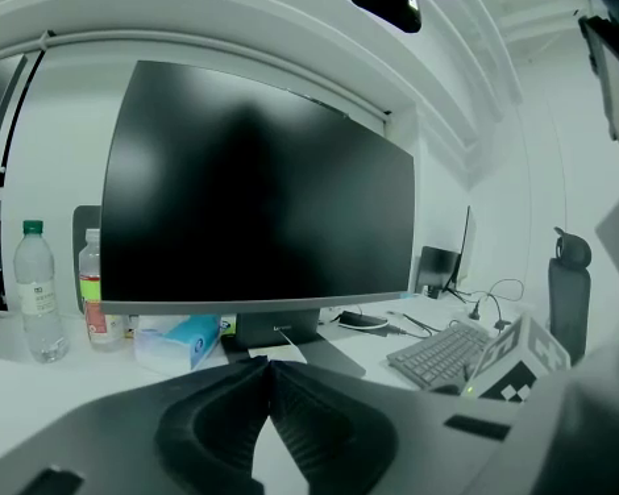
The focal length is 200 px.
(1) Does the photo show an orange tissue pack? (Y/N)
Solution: N
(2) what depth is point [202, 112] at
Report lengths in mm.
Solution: 190
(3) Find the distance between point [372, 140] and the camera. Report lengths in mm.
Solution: 347
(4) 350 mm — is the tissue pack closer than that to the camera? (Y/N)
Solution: Y
